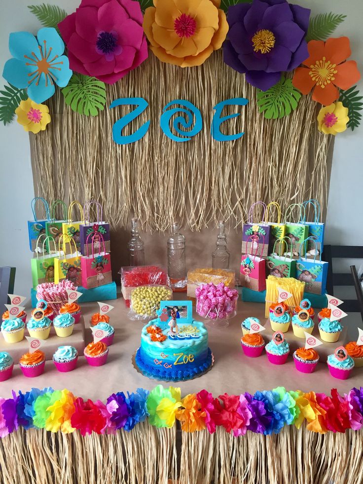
Does the birthday cake at [173, 344] stretch wider than 0.57 feet?
Answer: yes
Judging by the image, how wide do you think the blue paper hibiscus flower at [37, 63] is? Use a full sentence.
Answer: Side to side, the width of the blue paper hibiscus flower at [37, 63] is about 0.9 feet.
In the real world, how long is the party favor bag at [312, 272]? Use a full sentence.
Answer: The real-world length of the party favor bag at [312, 272] comes to approximately 0.7 feet.
Does the glass bottle at [176, 260] stretch wider than 0.12 feet?
Answer: yes
